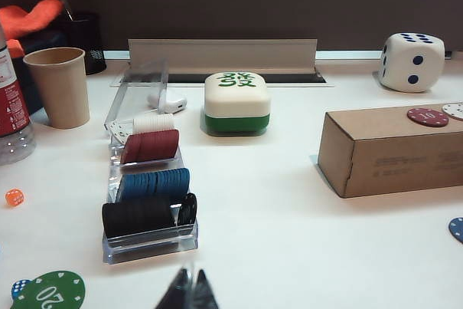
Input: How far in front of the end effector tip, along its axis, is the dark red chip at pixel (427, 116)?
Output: 26.2 cm
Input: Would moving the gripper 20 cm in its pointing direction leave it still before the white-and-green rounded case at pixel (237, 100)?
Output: yes
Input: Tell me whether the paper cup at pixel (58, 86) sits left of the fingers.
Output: yes
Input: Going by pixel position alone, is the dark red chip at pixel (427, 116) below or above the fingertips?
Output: above
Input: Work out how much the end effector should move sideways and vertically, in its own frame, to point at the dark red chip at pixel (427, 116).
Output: right: 21.3 cm, down: 6.9 cm
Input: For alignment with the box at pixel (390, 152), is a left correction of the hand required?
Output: no
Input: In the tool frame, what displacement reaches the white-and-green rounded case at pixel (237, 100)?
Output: right: 2.2 cm, down: 8.3 cm, forward: 34.0 cm
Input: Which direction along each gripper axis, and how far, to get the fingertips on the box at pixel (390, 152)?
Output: right: 16.6 cm, down: 8.9 cm, forward: 22.5 cm
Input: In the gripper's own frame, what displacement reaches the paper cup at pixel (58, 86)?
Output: left: 20.5 cm, down: 7.1 cm, forward: 35.6 cm
